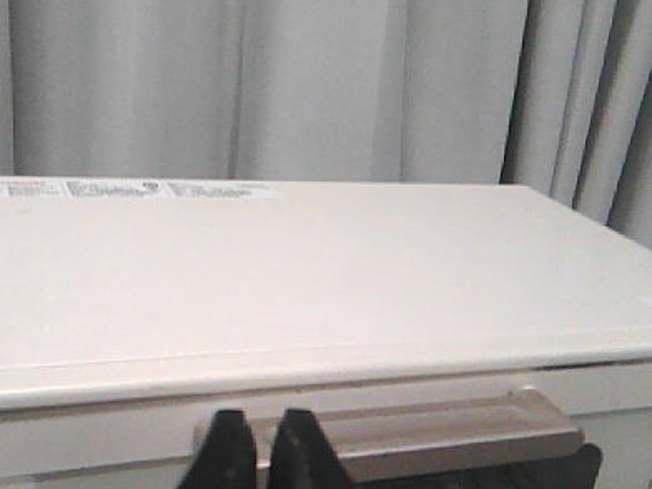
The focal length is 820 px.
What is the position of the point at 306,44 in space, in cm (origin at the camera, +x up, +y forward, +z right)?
(13.6, 55.4, -1.3)

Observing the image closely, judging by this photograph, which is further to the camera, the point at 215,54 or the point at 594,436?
the point at 215,54

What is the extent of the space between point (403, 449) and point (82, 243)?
15.8 centimetres

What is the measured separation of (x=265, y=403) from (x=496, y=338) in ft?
0.320

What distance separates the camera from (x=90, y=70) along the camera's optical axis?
52.1cm

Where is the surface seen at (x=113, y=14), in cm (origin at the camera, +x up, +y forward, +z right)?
(14.5, 50.8, -13.3)

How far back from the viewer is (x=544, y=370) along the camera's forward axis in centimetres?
32.0

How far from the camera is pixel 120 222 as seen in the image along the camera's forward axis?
0.364 m

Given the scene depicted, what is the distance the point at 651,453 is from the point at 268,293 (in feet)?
0.593

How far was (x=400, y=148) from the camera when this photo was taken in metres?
0.611

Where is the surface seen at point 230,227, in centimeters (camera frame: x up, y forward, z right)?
(0.8, 38.0, -4.5)

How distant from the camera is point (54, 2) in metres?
0.504

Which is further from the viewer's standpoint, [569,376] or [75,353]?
[569,376]

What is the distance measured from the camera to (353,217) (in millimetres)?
425

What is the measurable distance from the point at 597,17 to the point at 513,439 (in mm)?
467

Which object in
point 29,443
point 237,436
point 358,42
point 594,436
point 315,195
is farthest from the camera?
point 358,42

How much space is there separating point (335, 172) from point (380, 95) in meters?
0.062

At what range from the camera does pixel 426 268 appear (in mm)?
371

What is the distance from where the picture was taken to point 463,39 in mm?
639

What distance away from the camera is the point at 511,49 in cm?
64.7

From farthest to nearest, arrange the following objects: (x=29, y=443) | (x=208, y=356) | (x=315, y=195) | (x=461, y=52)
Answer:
(x=461, y=52) → (x=315, y=195) → (x=208, y=356) → (x=29, y=443)

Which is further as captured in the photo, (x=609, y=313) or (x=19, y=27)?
(x=19, y=27)

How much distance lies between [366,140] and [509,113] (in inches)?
6.15
